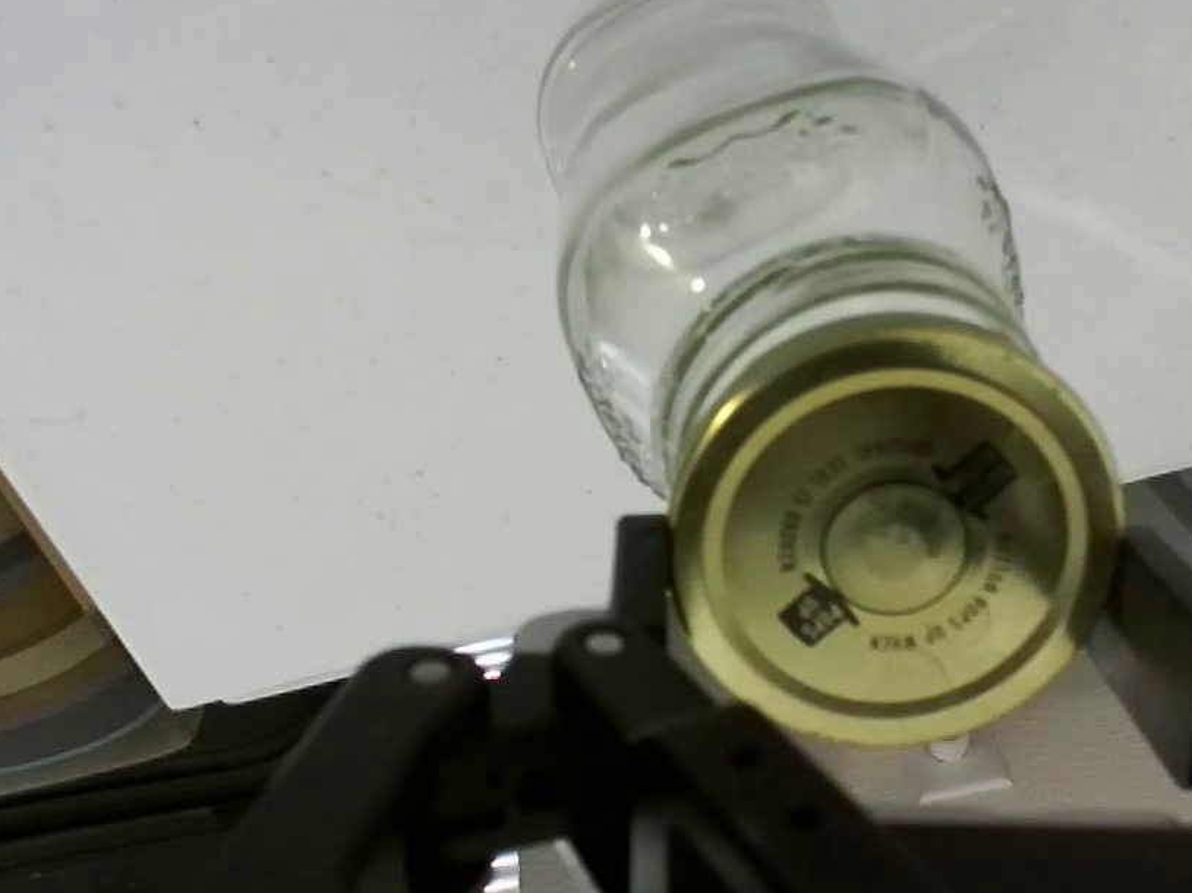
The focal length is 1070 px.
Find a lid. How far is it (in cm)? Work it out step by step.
Pixel: (917, 655)
Endpoints: (672, 529), (1120, 529)
Apparent span = 1120 - 672 = 448 px
True span ~ 6.3 cm
Depth = focal length * true span / apparent span = 1070 * 6.3 / 448 = 15.0 cm
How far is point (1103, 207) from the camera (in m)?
0.343
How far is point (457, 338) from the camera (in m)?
0.335
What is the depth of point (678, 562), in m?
0.151
